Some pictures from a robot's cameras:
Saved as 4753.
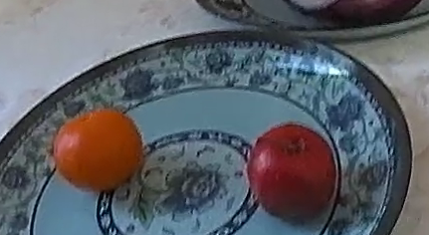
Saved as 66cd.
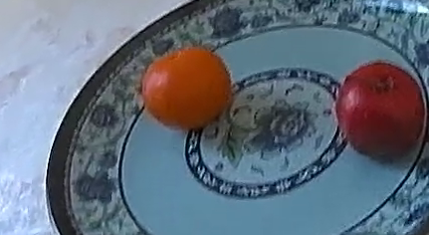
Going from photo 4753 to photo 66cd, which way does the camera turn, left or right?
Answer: Left.
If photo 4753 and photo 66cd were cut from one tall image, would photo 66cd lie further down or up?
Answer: Down.
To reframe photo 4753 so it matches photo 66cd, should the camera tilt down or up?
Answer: Down.
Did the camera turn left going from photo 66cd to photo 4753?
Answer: No.
